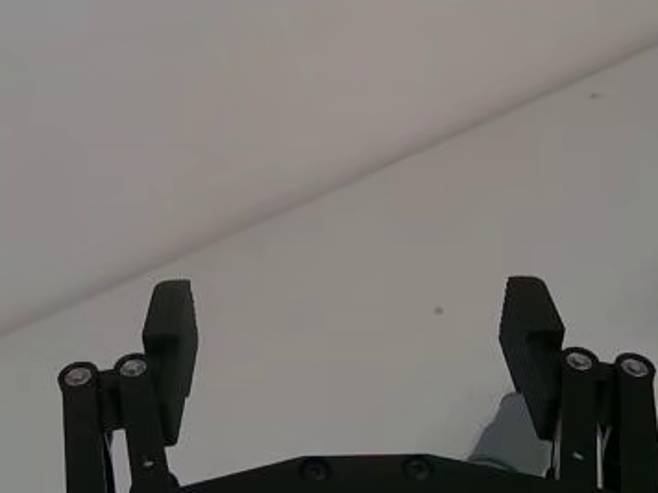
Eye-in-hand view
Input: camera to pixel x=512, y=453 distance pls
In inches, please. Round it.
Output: 12
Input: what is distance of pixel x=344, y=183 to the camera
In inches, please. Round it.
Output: 21
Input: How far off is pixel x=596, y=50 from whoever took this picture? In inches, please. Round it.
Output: 24
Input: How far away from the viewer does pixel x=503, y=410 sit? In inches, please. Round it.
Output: 13
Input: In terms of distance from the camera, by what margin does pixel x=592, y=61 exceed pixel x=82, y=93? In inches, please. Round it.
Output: 9
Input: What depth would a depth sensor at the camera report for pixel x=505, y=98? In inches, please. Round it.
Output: 23
